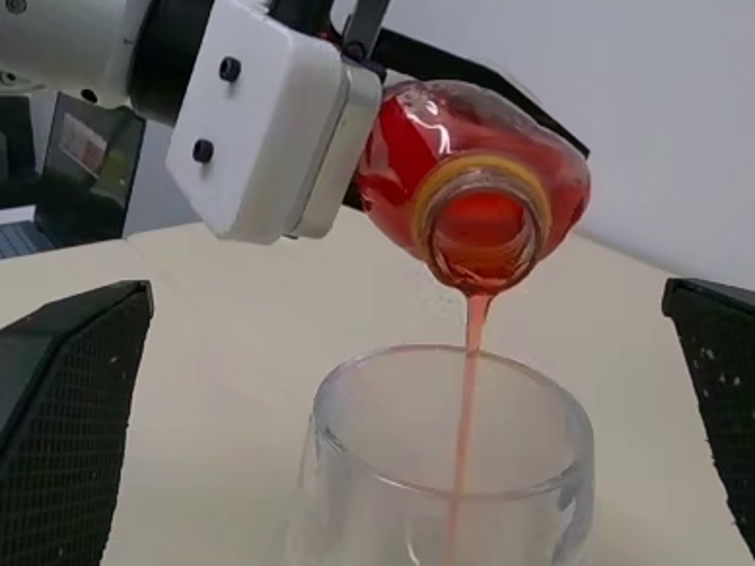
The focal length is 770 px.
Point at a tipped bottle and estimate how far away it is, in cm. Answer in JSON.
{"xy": [469, 181], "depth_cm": 16.8}
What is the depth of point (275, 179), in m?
0.168
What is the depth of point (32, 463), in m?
0.065
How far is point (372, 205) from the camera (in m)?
0.188
